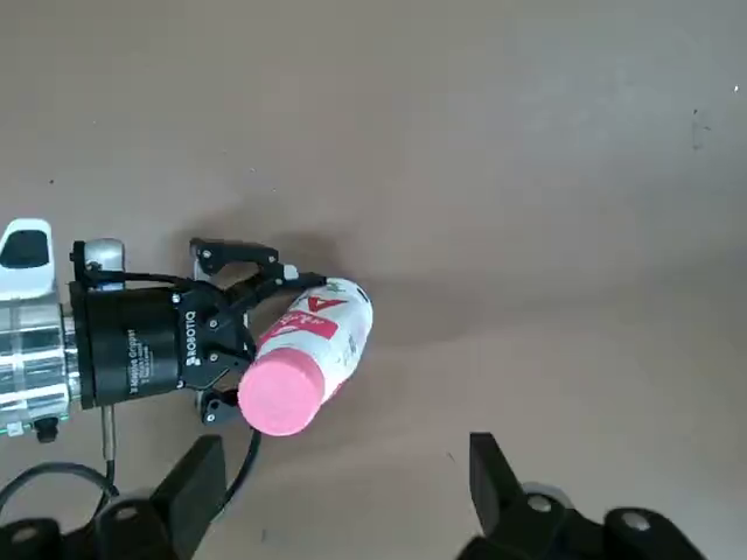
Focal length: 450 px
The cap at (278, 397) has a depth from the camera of 0.21m.
